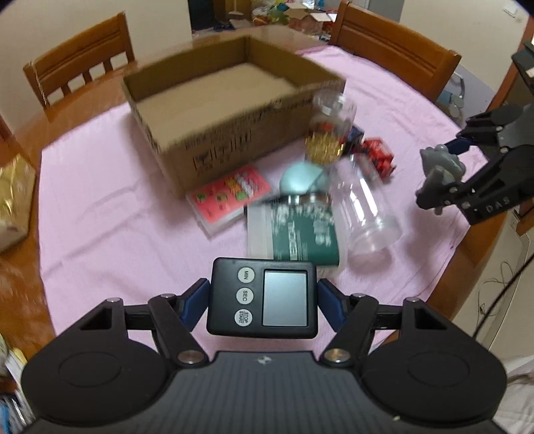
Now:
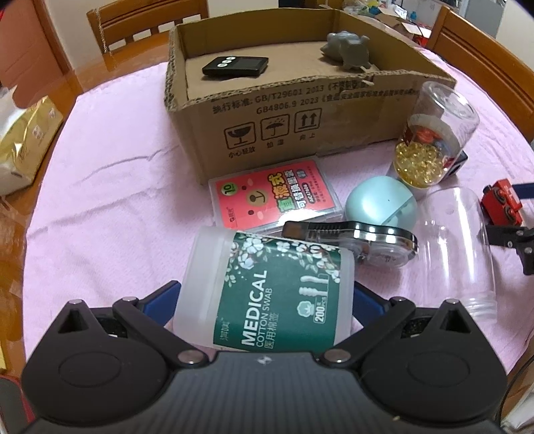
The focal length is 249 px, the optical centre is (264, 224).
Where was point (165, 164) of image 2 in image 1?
[147, 190]
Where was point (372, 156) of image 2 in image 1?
[292, 151]
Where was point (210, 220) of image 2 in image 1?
[194, 220]
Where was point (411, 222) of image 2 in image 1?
[326, 187]
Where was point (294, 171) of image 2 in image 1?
[240, 174]
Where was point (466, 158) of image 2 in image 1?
[362, 133]
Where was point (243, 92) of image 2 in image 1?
[202, 133]
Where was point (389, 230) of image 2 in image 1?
[310, 195]
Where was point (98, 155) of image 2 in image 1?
[87, 196]
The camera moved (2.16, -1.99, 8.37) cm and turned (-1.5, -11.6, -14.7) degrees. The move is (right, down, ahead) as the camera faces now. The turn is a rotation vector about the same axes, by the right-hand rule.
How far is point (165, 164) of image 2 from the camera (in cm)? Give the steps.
Match in image 1: (147, 190)
Lens distortion: too large to triangulate
Estimated depth ≈ 20.1 cm
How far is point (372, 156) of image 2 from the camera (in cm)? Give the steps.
Match in image 1: (292, 151)
Lens distortion: too large to triangulate
Estimated depth ≈ 19.8 cm
